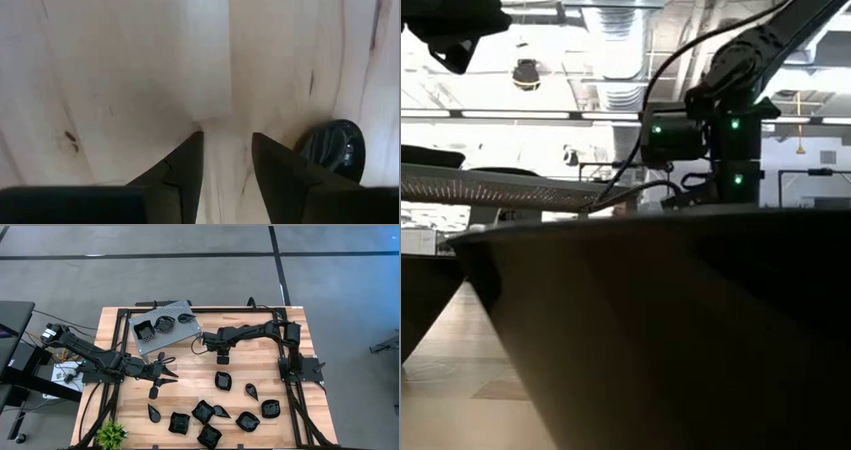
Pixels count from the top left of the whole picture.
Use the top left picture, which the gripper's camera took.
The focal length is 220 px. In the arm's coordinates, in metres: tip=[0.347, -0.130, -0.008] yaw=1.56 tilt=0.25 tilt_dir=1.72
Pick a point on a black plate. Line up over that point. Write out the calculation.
Black plate: at (333, 148)
Going straight down, the gripper lands at: (229, 141)
Gap right in the image ≈ 0.055 m
Gap up in the image ≈ -0.007 m
Image right, in the arm's axes = (cos(yaw), sin(yaw)) = (cos(1.56), sin(1.56)) = (0.011, 1.000)
Image up, in the arm's axes = (-sin(yaw), cos(yaw)) = (-1.000, 0.011)
Move = gap right × image right + gap up × image up = 0.055 × (0.011, 1.000) + (-0.007) × (-1.000, 0.011) = (0.008, 0.055) m
New position = tip + move = (0.347, -0.130) + (0.008, 0.055) = (0.355, -0.075) m
Length of the move = √(0.008² + 0.055²) = 0.056 m
Already lined up (within 0.02 m)? 0.056 ≥ 0.02, so no
